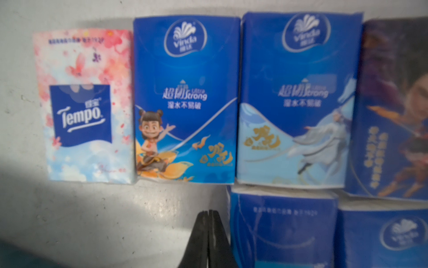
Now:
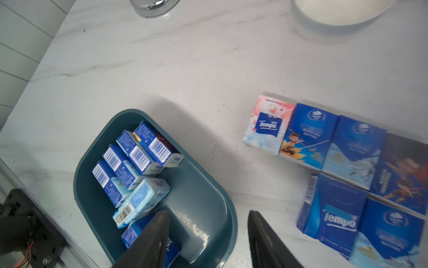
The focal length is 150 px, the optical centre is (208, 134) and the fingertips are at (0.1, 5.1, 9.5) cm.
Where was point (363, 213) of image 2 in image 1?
[335, 248]
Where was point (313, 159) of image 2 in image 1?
[210, 167]
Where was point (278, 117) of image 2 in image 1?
[97, 82]
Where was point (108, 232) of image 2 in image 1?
out of view
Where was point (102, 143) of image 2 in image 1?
out of view
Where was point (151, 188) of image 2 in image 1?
out of view
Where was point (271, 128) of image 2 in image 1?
[91, 123]
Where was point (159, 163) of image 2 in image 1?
out of view
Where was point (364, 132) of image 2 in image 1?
[311, 42]
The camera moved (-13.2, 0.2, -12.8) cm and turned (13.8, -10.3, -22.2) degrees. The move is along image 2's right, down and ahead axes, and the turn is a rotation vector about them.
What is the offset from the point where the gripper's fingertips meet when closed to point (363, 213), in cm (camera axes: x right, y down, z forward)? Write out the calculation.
Same point in image 1: (335, 248)
Lens distortion: small
Without the rotation = (335, 248) rotated by (-13.8, 10.3, 22.2) degrees = (353, 435)
Shift in y = 435 - 213 = 222 px
Pixels from centre = 435 - 134 = 301 px
Depth = (focal length × move down - pixels from centre × move ahead) / shift = (150 × 0.2 - 301 × (-12.8)) / 222 = (30 - (-3852.8)) / 222 = 3882.8 / 222 = 17.5 cm
Right of the camera ≈ 18.1 cm
Down from the camera ≈ 8.6 cm
Offset = (right, down, depth) - fingertips = (18.1, 8.6, 17.5) - (0.1, 5.1, 9.5) = (18.0, 3.5, 8.0) cm
Would closing now pinch that exact spot? no
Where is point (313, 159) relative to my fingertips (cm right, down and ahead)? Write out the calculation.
Same point in image 1: (210, 167)
Lens distortion: small
Without the rotation = (210, 167) rotated by (-13.8, 10.3, 22.2) degrees = (217, 211)
Shift in x = 217 - 313 = -96 px
Pixels from centre = 217 - 208 = 9 px
Depth = (focal length × move right - pixels from centre × move ahead) / shift = (150 × (-13.2) - 9 × (-12.8)) / (-96) = (-1980 - (-115.2)) / (-96) = -1864.8 / (-96) = 19.4 cm
Right of the camera ≈ 13.5 cm
Down from the camera ≈ 3.1 cm
Offset = (right, down, depth) - fingertips = (13.5, 3.1, 19.4) - (0.1, 5.1, 9.5) = (13.4, -2.0, 9.9) cm
Would closing now pinch that exact spot? no
